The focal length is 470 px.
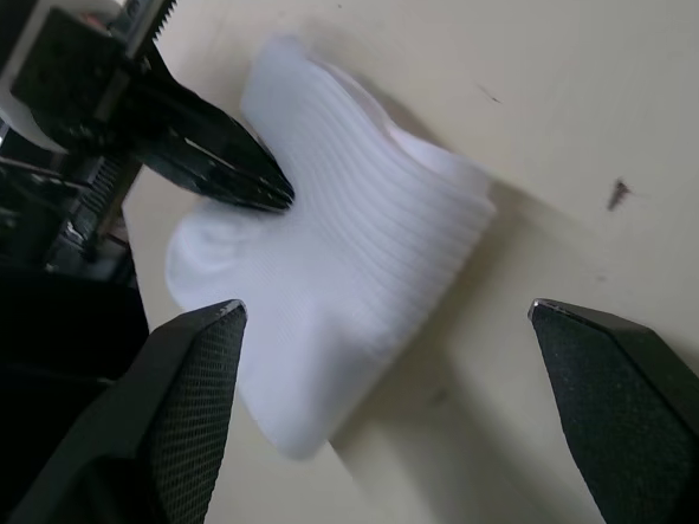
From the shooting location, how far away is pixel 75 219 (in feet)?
0.662

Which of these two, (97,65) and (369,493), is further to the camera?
(97,65)

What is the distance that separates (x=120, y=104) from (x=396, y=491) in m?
0.155

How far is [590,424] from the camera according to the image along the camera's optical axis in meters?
0.078

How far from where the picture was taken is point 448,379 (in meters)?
0.116

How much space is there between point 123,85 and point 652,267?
168mm

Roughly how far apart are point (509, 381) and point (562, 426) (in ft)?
0.052

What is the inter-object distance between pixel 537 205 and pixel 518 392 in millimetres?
46

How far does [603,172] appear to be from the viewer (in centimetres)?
10.8

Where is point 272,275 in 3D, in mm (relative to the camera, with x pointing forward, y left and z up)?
(161, 27, -5)

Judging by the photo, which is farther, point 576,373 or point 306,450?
point 306,450

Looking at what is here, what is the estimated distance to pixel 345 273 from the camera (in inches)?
5.25

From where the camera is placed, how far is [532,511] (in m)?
0.095

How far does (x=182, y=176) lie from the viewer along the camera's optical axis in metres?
0.172

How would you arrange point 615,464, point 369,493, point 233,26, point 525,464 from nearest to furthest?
1. point 615,464
2. point 525,464
3. point 369,493
4. point 233,26

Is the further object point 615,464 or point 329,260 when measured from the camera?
point 329,260

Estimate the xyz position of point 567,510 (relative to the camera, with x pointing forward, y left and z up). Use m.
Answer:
(0.090, -0.043, -0.049)

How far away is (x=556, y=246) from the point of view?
0.109m

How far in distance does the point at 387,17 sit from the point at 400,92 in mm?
41

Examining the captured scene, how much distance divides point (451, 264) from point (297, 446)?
0.226ft

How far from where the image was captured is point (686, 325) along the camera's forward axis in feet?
0.281

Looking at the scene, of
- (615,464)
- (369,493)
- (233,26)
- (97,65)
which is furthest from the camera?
(233,26)

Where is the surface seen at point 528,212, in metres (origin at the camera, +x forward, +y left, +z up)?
(0.115, -0.045, 0.012)
